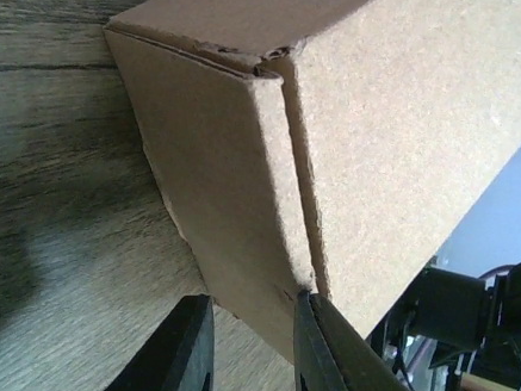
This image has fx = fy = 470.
Point to the box, then give the depth in mm.
(389, 76), 87 millimetres
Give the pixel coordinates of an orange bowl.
I can't find the orange bowl in this picture.
